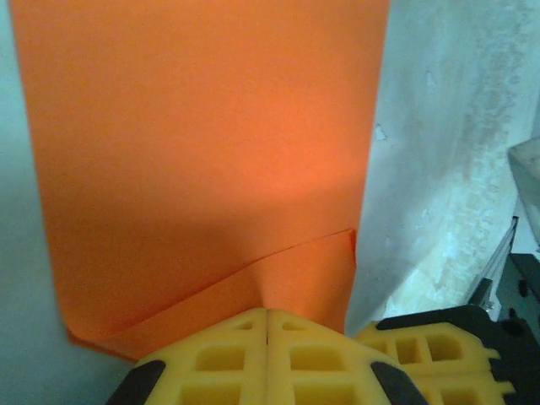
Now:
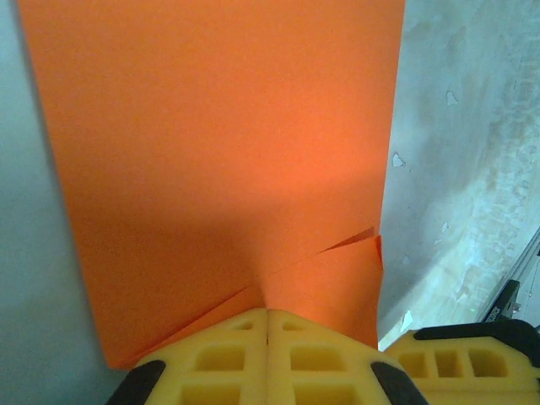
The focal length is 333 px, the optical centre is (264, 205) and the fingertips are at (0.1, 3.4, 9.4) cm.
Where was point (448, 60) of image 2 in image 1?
[427, 39]
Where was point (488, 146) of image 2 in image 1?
[464, 136]
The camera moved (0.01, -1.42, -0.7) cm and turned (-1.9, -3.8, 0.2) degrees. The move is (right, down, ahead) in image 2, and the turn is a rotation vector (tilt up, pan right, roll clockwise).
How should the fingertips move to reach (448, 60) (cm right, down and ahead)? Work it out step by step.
Same point in image 1: (427, 39)
Lens distortion: small
With the camera's turn undone = (427, 39) rotated by (1.9, 3.8, -0.2) degrees = (458, 18)
Parallax in y = 18 - 60 = -42 px
Pixels from centre = 18 - 205 = -187 px
Depth = (focal length * move down - pixels from centre * move ahead) / parallax = (333 * (-1.42) - (-187) * (-0.7)) / (-42) = (-472.86 - 130.9) / (-42) = -603.76 / (-42) = 14.4 cm
Right of the camera ≈ 8.1 cm
Down from the camera ≈ -6.4 cm
From the fingertips = (right, down, depth) - fingertips = (8.1, -6.4, 14.4) - (0.1, 3.4, 9.4) = (8.0, -9.8, 5.0) cm
Between the fingers? no
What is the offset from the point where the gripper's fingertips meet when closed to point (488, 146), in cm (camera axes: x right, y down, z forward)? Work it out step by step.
Same point in image 1: (464, 136)
Lens distortion: small
With the camera's turn undone = (464, 136) rotated by (1.9, 3.8, -0.2) degrees = (497, 120)
Parallax in y = 120 - 146 = -26 px
Pixels from centre = 120 - 205 = -85 px
Depth = (focal length * move down - pixels from centre * move ahead) / parallax = (333 * (-1.42) - (-85) * (-0.7)) / (-26) = (-472.86 - 59.5) / (-26) = -532.36 / (-26) = 20.5 cm
Right of the camera ≈ 14.0 cm
Down from the camera ≈ -3.7 cm
From the fingertips = (right, down, depth) - fingertips = (14.0, -3.7, 20.5) - (0.1, 3.4, 9.4) = (13.9, -7.1, 11.1) cm
Between the fingers? no
